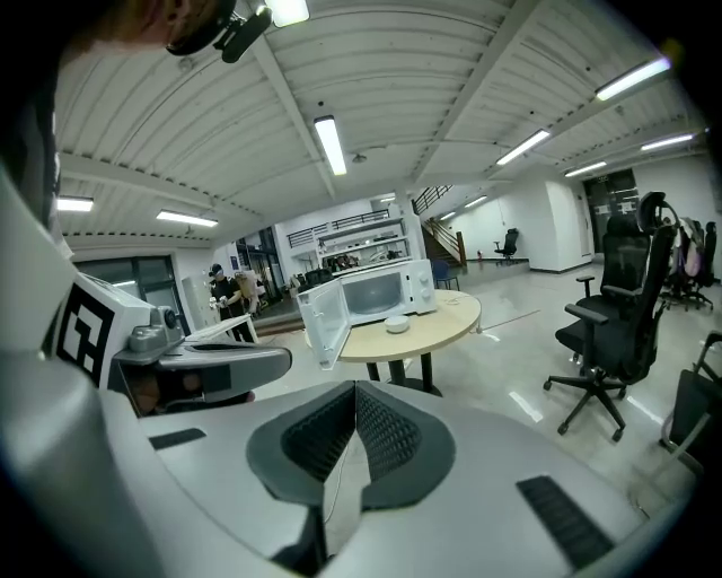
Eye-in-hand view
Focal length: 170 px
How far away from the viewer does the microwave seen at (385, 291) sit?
103.5 centimeters.
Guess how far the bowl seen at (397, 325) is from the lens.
66.8 centimeters.
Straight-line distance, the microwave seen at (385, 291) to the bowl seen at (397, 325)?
39.6 centimeters.
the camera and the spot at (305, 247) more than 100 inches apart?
Yep.
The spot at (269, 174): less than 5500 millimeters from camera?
Yep.
